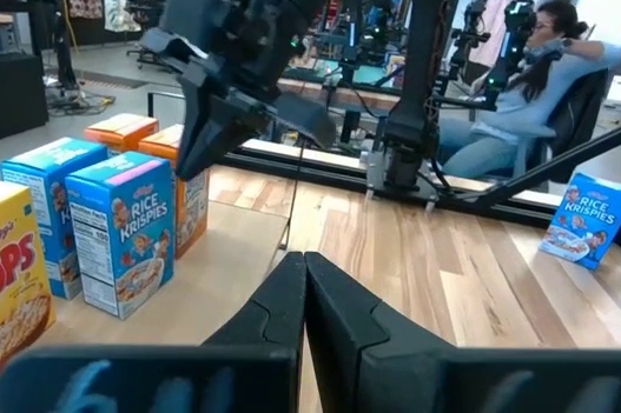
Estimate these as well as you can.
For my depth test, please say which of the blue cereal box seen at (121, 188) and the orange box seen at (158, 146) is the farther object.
the orange box
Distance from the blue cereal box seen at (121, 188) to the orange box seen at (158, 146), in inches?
approximately 3.4 in
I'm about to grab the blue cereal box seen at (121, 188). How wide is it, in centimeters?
approximately 8.2 cm
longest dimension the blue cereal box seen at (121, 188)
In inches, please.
approximately 5.1 in
